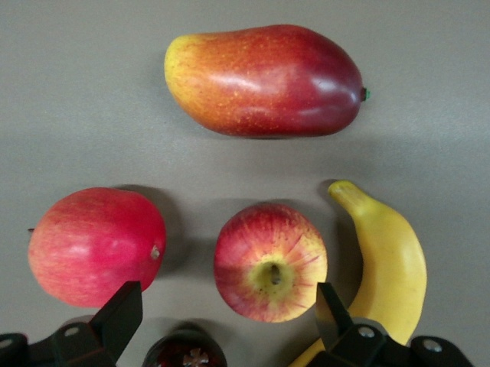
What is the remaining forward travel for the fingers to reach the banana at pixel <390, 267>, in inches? 1.2 inches
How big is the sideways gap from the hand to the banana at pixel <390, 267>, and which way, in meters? Right: 0.105 meters
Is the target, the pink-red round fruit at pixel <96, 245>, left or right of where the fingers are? Left
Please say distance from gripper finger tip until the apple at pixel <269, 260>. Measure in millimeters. 31 millimeters
